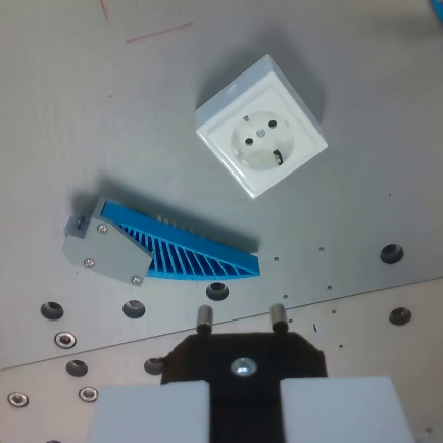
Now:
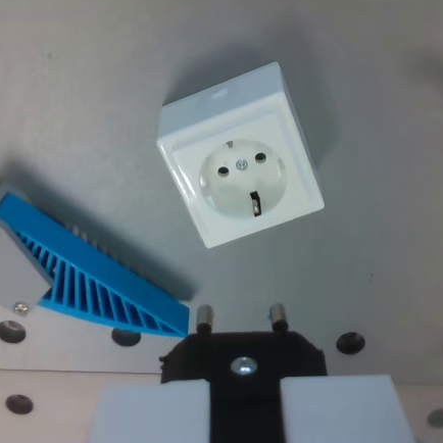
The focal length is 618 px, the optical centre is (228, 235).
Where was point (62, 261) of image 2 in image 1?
[155, 238]
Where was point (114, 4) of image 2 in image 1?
[145, 49]
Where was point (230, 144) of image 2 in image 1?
[246, 118]
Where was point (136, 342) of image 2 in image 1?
[227, 294]
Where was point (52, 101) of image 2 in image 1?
[120, 128]
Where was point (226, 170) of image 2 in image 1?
[251, 140]
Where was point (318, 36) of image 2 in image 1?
[292, 27]
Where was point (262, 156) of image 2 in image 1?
[274, 123]
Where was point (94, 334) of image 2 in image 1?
[192, 295]
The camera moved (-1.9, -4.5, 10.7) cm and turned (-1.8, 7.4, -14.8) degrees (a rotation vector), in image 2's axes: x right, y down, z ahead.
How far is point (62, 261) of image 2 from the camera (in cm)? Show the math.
Match in image 1: (155, 238)
Lens distortion: small
Without the rotation = (155, 238) rotated by (1.8, -7.4, 14.8) degrees = (77, 189)
Disparity in y = 189 - 261 = -72 px
Pixels from centre = 189 - 235 = -46 px
Depth = (focal length · move down - pixels from centre · move ahead) / disparity = (618 · (-4.5) - (-46) · 10.7) / (-72) = (-2781 - (-492.2)) / (-72) = -2288.8 / (-72) = 31.8 cm
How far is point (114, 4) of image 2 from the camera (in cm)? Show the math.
Match in image 1: (145, 49)
Lens distortion: small
Without the rotation = (145, 49) rotated by (1.8, -7.4, 14.8) degrees = (117, -2)
Disparity in y = -2 - 4 = -6 px, too small to triangulate
Depth by eye ≈ 28.9 cm
